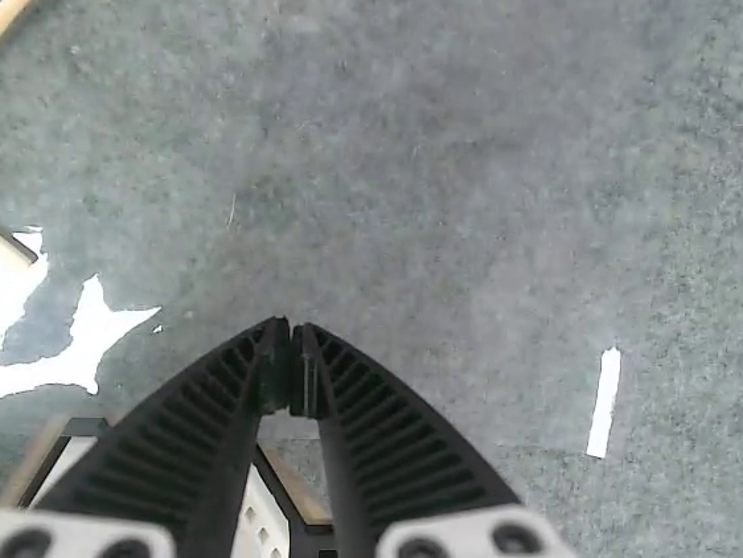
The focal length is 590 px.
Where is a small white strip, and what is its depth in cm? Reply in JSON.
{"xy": [603, 403], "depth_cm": 26.3}
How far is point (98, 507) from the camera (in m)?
0.080
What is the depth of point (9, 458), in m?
0.236
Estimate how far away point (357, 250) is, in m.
0.235
